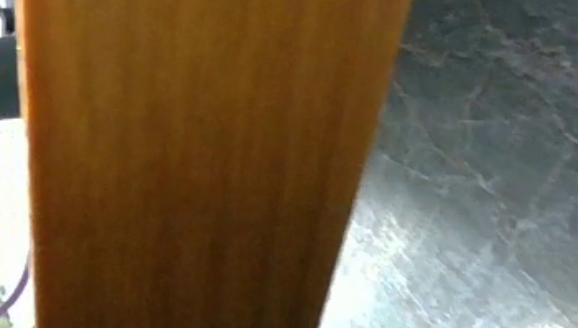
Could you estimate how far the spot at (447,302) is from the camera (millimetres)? 180 millimetres
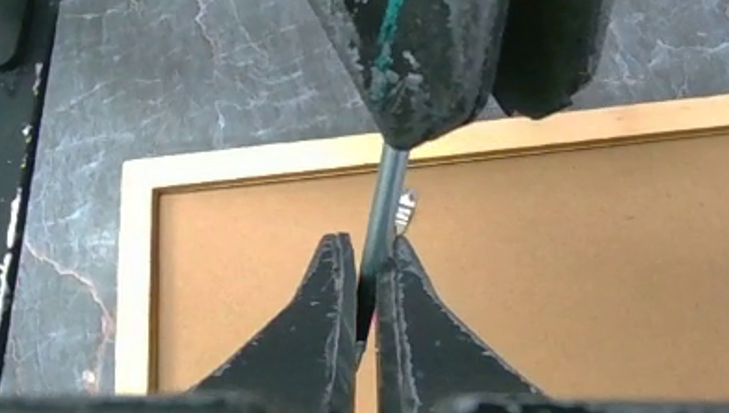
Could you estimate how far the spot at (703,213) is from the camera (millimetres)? 348 millimetres
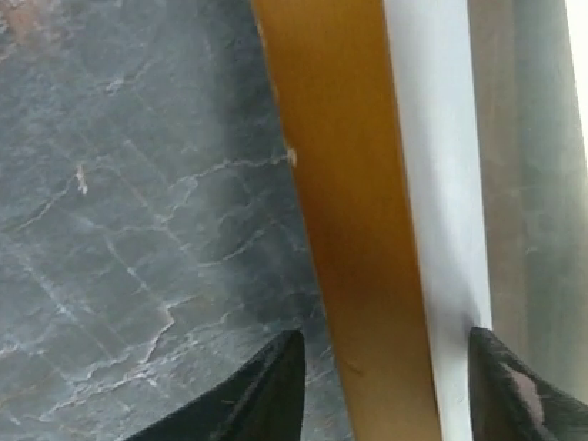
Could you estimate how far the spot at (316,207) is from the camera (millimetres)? 127 millimetres
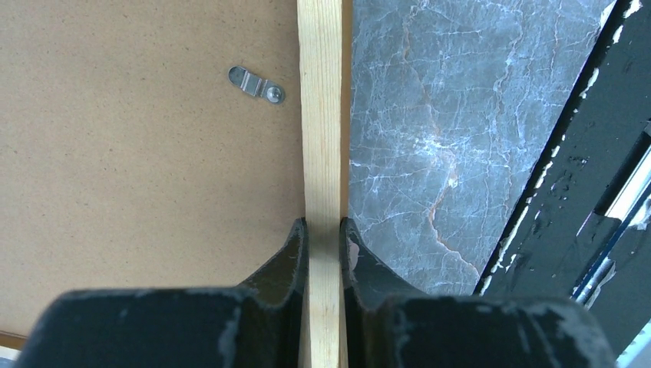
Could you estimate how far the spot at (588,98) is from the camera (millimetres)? 175 millimetres
